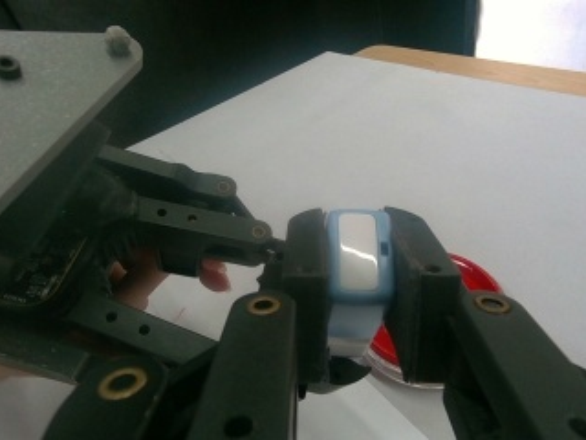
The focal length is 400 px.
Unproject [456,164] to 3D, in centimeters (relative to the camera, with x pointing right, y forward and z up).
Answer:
(13.2, 31.1, 4.5)

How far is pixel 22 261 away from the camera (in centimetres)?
11.2

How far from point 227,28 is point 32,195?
1.14 meters

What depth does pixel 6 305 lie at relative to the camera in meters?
0.11

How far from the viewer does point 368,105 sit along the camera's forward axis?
16.73 inches

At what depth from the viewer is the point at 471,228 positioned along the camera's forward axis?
25.5 centimetres

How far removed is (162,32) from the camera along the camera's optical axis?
1.03 metres

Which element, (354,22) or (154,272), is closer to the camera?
(154,272)

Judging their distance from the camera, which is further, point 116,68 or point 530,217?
point 530,217

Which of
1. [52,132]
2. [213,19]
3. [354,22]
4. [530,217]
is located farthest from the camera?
[354,22]

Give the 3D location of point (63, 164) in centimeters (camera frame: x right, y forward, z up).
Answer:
(-6.3, 11.4, 1.6)

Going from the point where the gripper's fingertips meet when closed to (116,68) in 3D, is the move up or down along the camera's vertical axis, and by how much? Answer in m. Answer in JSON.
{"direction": "up", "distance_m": 0.043}

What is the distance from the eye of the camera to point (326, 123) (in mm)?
415

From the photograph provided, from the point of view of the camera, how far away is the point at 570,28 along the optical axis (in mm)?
1350

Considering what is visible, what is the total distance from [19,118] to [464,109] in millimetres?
374

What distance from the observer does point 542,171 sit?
280 mm

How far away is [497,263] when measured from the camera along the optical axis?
0.23m

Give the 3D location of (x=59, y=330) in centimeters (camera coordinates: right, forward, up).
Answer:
(-6.5, 11.6, -3.1)

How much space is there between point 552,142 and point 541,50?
1.50 m

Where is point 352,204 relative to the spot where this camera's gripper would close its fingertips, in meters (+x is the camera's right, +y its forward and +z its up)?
(0.030, 0.193, 0.018)

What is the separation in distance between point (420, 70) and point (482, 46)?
145.4 cm

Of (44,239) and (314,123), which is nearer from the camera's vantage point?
(44,239)

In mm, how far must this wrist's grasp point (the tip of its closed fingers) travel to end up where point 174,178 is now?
69

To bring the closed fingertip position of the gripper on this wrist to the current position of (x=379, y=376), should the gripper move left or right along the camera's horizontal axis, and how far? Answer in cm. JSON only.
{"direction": "right", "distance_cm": 2.7}

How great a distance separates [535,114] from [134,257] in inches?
13.59

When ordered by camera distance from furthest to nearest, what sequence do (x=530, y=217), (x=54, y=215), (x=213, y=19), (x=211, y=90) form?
(x=211, y=90) → (x=213, y=19) → (x=530, y=217) → (x=54, y=215)

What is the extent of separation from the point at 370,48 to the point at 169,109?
27.02 inches
